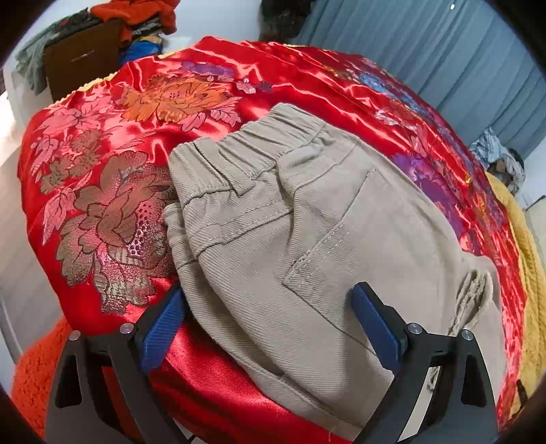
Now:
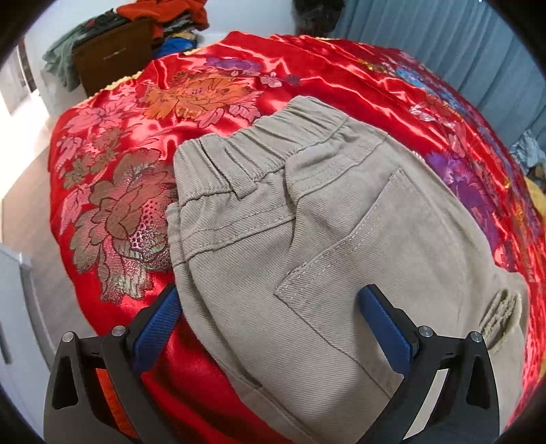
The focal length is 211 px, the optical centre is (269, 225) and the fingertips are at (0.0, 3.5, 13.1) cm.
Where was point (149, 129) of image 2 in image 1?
[131, 131]
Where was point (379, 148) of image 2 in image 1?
[354, 151]
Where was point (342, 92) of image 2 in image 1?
[312, 98]
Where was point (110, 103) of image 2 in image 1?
[86, 104]
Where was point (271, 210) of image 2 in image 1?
[270, 204]
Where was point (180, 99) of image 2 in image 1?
[159, 102]
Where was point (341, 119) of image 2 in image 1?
[319, 125]
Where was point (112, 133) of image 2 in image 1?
[90, 135]
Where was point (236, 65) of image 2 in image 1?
[210, 70]
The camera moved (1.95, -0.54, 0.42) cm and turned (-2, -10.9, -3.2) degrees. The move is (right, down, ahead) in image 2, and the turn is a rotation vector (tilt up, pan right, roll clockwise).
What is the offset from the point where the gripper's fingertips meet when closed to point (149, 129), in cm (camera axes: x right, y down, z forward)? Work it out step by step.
Match in image 1: (131, 131)
Lens distortion: too large to triangulate
Depth by eye: about 14.1 cm
Right of the camera: about -9.9 cm
Down from the camera: about -8.0 cm
Offset = (right, down, depth) - fingertips = (-9.9, -8.0, 14.1) - (0.0, 3.5, 13.1) = (-9.9, -11.5, 1.0) cm
Between the fingers? no
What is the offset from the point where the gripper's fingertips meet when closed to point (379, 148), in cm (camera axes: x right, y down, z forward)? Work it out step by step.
Match in image 1: (354, 151)
Lens distortion: too large to triangulate
Depth by eye: about 13.6 cm
Right of the camera: about 8.2 cm
Down from the camera: about -5.8 cm
Offset = (right, down, depth) - fingertips = (8.2, -5.8, 13.6) - (0.0, 3.5, 13.1) = (8.2, -9.3, 0.5) cm
Between the fingers? no
